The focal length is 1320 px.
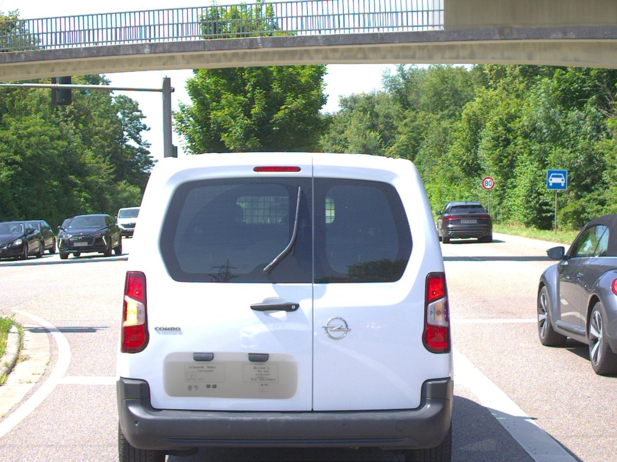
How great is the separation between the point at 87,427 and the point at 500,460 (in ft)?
9.70

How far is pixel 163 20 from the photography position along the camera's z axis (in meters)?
38.5

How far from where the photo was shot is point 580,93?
58176 mm

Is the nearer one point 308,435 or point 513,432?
point 308,435

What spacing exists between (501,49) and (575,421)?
2797cm

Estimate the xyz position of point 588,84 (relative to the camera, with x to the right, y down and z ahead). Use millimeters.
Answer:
(12291, -6372, 57773)

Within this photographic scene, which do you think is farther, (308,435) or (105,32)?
(105,32)

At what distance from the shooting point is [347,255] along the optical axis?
669 cm

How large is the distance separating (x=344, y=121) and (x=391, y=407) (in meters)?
43.6

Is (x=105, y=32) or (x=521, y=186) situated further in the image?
(x=521, y=186)

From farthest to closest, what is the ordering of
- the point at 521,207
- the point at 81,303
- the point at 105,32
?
the point at 521,207 → the point at 105,32 → the point at 81,303

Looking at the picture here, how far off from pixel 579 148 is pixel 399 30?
67.4 feet

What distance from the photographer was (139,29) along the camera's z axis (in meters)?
38.5

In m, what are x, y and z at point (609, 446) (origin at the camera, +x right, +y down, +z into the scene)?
(1.92, 1.37, 8.43)

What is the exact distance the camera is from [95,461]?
7984mm

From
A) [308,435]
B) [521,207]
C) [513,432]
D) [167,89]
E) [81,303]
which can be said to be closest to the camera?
[308,435]

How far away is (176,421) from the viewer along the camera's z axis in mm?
6616

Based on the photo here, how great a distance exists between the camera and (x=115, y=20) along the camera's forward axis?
39014 mm

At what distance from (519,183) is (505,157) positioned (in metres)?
2.94

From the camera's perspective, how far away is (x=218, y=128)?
48700mm

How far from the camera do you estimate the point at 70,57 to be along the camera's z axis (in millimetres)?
39364

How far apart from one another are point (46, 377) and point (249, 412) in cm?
570

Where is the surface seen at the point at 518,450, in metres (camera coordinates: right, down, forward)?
(1.33, 1.38, 8.35)
